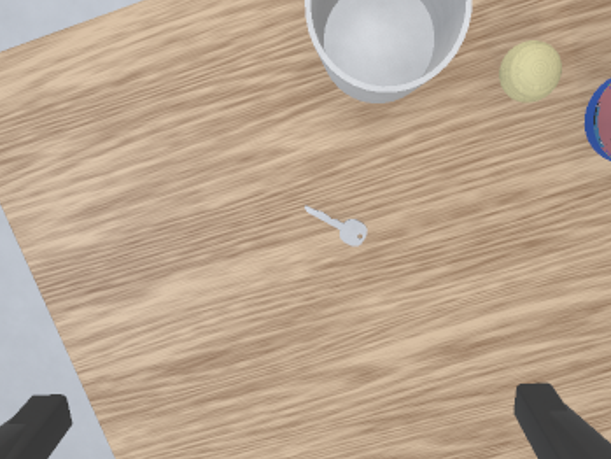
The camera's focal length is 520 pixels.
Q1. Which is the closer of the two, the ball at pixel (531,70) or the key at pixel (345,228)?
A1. The ball is in front.

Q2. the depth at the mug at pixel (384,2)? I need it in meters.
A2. It's about 0.362 m away.

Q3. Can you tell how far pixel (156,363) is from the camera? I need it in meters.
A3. Roughly 0.433 m from the viewpoint.

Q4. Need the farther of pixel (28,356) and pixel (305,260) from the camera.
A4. Pixel (28,356) is farther.

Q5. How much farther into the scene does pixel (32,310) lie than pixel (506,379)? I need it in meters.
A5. Roughly 0.894 m farther from the camera.

